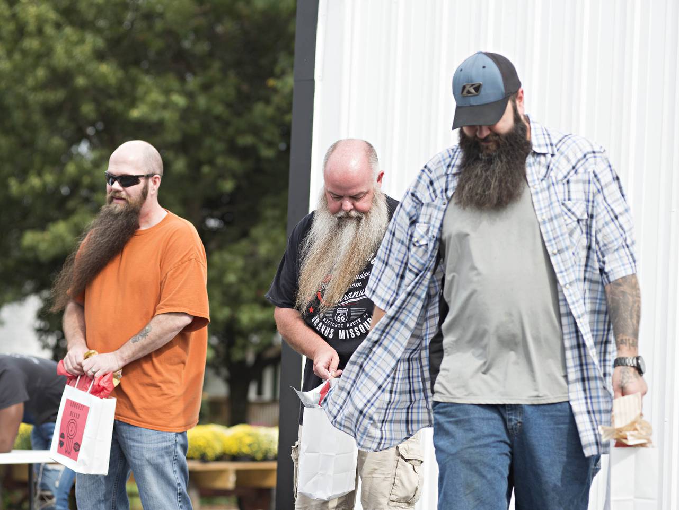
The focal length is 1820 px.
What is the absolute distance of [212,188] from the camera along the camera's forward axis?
28.6 metres

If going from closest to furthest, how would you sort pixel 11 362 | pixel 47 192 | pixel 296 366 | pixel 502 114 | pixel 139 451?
pixel 502 114 → pixel 139 451 → pixel 296 366 → pixel 11 362 → pixel 47 192

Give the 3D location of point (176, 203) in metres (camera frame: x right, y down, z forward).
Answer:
(-2.50, -0.79, 27.88)

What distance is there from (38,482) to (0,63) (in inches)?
563

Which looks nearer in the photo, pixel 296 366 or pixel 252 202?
pixel 296 366

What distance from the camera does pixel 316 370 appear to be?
753 centimetres

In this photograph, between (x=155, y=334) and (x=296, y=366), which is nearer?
(x=155, y=334)

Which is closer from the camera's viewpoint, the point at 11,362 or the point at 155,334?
the point at 155,334

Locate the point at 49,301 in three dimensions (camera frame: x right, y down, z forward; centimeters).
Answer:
(-181, 29, 1137)

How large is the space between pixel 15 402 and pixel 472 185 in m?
6.53

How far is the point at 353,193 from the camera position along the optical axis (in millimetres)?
7984

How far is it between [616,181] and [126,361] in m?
3.03

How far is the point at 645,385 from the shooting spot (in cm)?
534

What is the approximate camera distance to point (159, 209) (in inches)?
349

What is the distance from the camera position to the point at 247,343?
96.1ft

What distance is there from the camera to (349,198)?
801cm

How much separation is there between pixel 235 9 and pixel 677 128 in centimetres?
2086

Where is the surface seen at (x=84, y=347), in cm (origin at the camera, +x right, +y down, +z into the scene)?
(-119, 43, 848)

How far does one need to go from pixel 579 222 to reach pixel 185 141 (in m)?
22.9

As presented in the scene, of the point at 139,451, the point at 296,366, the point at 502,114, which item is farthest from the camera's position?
the point at 296,366

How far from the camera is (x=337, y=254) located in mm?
7985

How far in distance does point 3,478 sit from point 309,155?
28.7ft

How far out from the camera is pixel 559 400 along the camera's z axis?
561 centimetres
